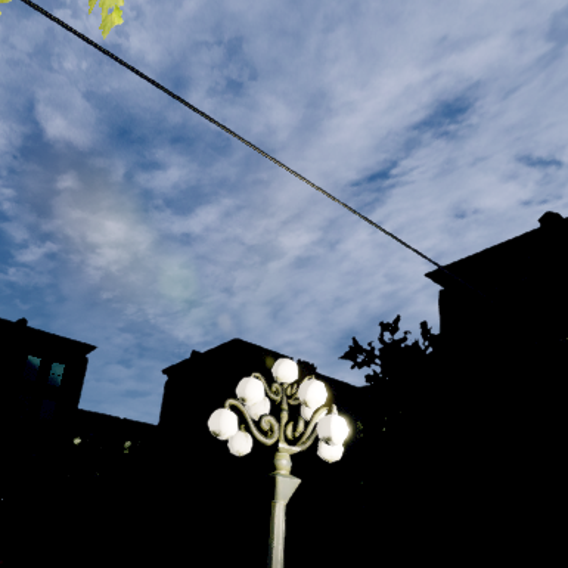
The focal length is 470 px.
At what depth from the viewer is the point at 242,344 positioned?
3401 cm

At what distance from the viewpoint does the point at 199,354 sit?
37.0m

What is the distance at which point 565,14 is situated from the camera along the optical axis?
8788 cm

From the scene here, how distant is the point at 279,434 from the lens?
160 inches

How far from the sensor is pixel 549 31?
295 feet

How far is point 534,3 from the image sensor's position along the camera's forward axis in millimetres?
90628
